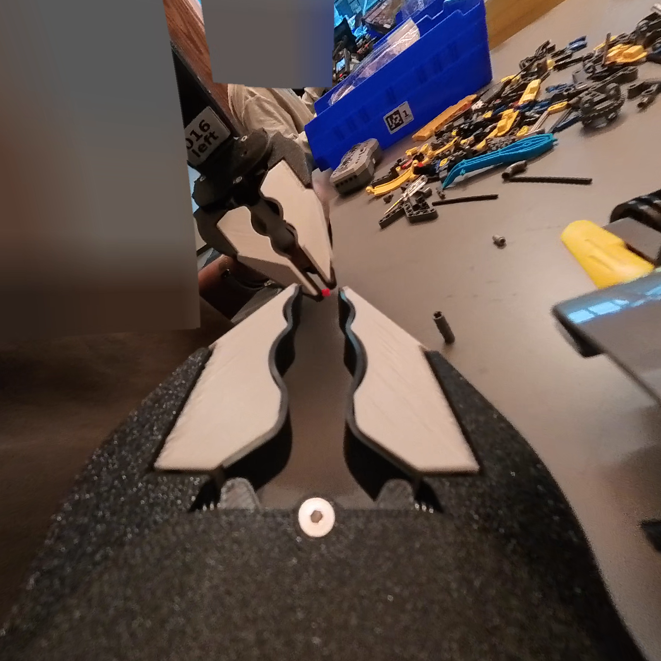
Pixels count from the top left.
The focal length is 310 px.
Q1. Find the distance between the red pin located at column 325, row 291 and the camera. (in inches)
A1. It's about 6.5 inches away.

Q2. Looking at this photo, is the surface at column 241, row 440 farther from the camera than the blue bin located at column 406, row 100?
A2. no

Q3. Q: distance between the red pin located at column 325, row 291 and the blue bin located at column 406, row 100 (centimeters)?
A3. ~46.2 centimeters

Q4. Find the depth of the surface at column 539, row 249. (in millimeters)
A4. I'd say 212 millimeters.

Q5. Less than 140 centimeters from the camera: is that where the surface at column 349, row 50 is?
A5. no

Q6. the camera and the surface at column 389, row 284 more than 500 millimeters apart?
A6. no

